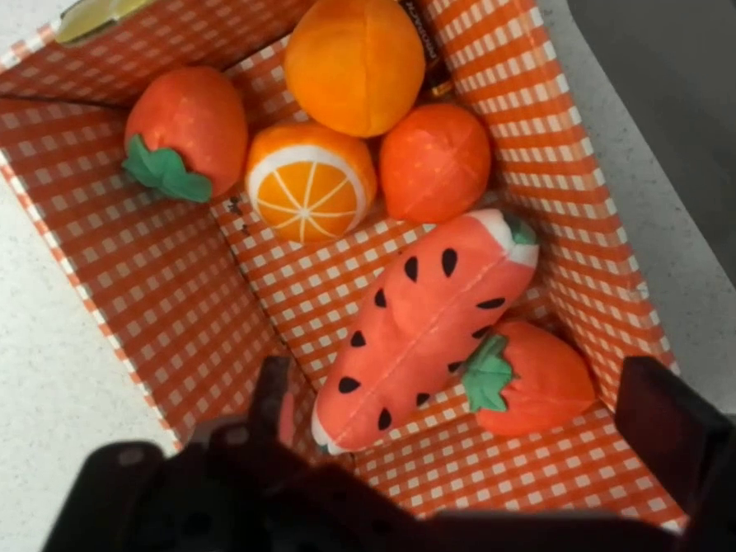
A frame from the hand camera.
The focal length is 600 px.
### Which side of the watermelon plush toy located at column 444, row 291, left or right, should a spoon go if it must sit between the watermelon plush toy located at column 444, row 291 and the orange slice located at column 309, row 167 in the picture?
left

### Is more or less of the basket located at column 210, row 295 found on the photo's left half than on its right half?
more

### In a mirror-image copy of this photo, is the watermelon plush toy located at column 444, row 291 to the left or right of the orange slice located at column 309, row 167?
left

